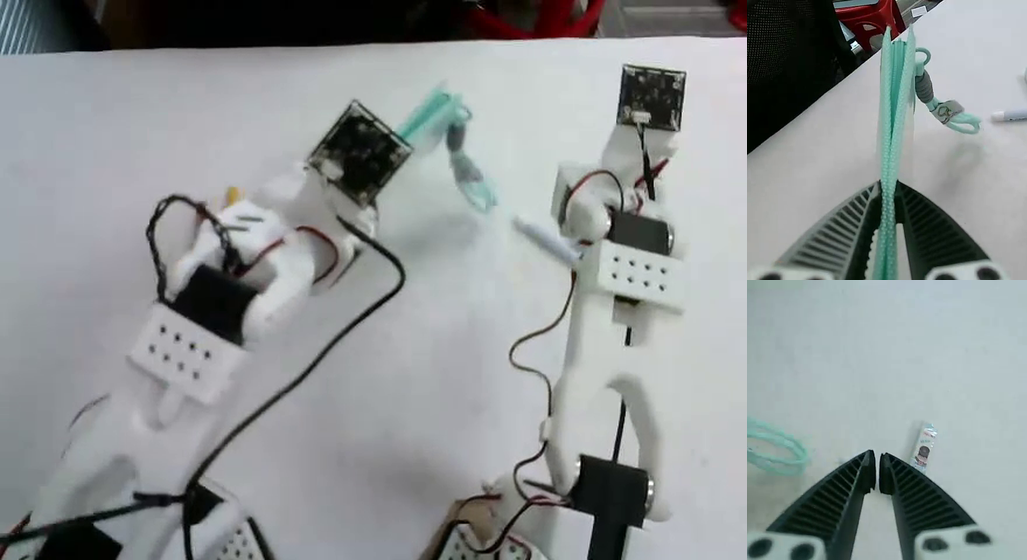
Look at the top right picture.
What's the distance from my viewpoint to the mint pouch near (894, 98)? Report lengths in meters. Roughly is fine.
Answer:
approximately 0.16m
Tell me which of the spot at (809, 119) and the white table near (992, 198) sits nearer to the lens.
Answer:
the white table near (992, 198)
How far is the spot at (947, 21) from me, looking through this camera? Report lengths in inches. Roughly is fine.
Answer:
approximately 19in
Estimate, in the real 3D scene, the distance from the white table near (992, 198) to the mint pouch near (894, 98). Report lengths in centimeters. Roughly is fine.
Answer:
approximately 19cm
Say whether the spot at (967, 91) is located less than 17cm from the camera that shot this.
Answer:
no
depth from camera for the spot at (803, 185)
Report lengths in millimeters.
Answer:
approximately 381mm
